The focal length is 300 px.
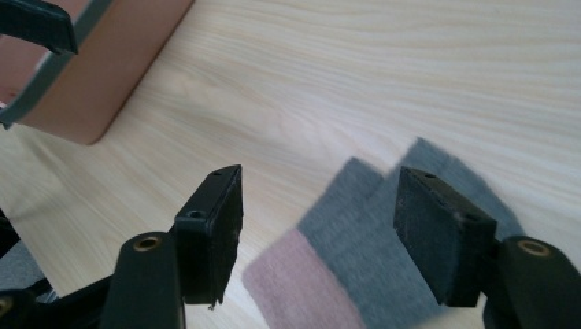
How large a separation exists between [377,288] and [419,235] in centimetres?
11.0

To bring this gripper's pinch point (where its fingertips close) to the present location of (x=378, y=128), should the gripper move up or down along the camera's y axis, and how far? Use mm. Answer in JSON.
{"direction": "up", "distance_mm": 34}

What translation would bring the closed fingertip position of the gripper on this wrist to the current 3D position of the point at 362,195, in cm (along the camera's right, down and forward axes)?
(4.0, 1.4, 8.7)

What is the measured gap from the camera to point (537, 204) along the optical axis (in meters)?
0.168

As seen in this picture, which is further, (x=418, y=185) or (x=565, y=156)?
(x=565, y=156)

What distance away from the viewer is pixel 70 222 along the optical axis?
324mm

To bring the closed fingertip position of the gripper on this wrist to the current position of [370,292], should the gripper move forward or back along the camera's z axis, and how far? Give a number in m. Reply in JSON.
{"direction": "forward", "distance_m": 0.061}

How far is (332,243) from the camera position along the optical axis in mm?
192

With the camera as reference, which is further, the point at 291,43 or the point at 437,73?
the point at 291,43

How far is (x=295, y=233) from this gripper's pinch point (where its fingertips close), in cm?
9.7

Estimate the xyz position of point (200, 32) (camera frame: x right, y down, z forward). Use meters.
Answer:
(-0.107, -0.159, 0.356)

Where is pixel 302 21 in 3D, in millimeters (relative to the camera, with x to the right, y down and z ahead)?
(12, -142, 295)

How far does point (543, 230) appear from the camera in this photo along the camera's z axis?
6.43 inches

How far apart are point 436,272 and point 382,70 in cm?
20.1

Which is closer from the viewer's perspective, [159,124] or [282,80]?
[282,80]

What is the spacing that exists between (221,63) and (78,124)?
17.1 centimetres

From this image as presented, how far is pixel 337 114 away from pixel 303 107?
3.2cm

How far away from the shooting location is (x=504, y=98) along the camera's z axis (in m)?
0.195

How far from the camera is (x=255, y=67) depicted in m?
0.297

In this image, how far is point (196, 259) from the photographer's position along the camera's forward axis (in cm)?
6.1

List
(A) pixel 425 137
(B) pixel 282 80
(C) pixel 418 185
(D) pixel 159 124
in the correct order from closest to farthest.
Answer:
(C) pixel 418 185 → (A) pixel 425 137 → (B) pixel 282 80 → (D) pixel 159 124

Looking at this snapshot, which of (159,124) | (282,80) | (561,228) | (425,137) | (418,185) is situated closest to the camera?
(418,185)

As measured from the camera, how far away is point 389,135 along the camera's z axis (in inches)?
8.57

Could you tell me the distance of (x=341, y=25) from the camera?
10.74 inches

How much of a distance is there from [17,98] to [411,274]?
1.177ft

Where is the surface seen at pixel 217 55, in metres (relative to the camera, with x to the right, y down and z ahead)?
(-0.080, -0.120, 0.328)

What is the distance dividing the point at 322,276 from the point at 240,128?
6.03 inches
